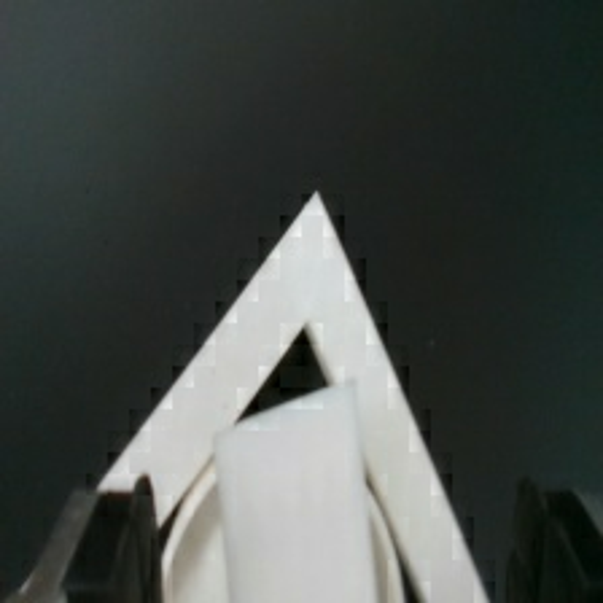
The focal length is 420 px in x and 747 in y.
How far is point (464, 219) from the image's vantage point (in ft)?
0.691

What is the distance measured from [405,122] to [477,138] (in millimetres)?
38

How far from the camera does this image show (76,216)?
0.603ft

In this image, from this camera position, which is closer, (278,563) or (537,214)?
(278,563)

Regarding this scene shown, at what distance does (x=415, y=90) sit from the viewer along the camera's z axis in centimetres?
20.7

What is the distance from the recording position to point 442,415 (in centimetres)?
20.9

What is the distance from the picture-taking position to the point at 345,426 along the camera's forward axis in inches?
4.17

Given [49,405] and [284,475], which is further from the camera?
[49,405]

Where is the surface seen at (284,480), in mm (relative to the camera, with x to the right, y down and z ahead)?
(-5, 25, 104)

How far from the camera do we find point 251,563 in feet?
0.338

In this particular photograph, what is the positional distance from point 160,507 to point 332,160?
0.370ft

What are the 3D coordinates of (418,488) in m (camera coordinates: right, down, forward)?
(0.046, 0.044, 0.174)

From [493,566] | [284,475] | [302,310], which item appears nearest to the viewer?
[284,475]

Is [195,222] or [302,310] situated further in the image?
[195,222]

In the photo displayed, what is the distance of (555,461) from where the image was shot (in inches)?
8.59

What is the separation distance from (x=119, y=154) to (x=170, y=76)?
0.029m

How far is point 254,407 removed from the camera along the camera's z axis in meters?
0.190

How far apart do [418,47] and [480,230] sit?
0.059m

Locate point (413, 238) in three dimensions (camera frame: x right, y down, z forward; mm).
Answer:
(52, -16, 207)

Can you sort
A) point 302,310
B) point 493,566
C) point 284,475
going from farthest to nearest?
point 493,566 > point 302,310 > point 284,475

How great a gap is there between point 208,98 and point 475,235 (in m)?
0.133

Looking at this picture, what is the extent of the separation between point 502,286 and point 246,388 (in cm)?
13.3

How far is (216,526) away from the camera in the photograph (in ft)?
0.600
